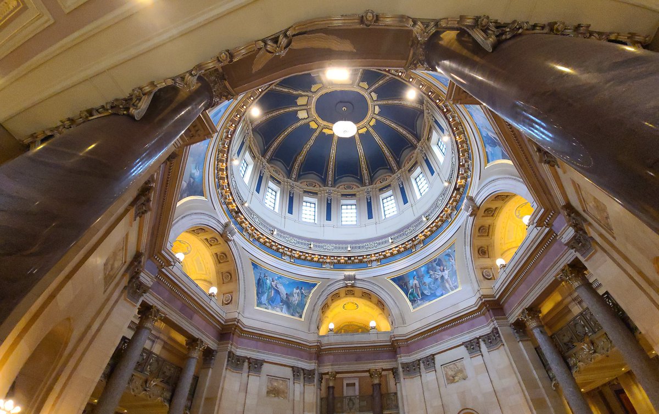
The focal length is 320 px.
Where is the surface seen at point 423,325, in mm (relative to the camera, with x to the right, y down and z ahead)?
(4369, 5522, 14883)

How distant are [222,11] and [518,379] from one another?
1329 cm

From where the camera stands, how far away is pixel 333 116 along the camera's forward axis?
22172 millimetres

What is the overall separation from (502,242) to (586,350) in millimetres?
5781

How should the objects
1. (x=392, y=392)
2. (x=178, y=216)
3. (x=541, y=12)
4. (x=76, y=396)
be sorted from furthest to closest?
(x=392, y=392), (x=178, y=216), (x=76, y=396), (x=541, y=12)

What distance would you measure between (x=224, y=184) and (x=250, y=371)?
8124mm

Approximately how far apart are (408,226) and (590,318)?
9.53 metres

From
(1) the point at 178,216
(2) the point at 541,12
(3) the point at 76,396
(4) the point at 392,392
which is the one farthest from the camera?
(4) the point at 392,392

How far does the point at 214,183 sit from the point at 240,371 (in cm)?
795

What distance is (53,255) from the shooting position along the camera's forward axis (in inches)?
102

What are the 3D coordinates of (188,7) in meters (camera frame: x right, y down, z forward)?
(-1.89, -2.66, 4.25)

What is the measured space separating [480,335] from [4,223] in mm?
14251

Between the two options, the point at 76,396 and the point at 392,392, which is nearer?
the point at 76,396

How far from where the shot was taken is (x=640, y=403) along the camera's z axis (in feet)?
34.0

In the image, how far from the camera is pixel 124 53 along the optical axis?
4.41 m

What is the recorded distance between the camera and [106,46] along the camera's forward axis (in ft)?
14.5

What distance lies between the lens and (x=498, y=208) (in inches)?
537

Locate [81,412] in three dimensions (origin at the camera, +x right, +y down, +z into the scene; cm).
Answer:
(-526, 435, 675)

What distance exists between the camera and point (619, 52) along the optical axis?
8.45ft

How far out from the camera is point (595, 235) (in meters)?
7.65

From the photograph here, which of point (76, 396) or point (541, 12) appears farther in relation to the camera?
point (76, 396)

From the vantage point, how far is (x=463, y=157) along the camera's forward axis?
14102mm
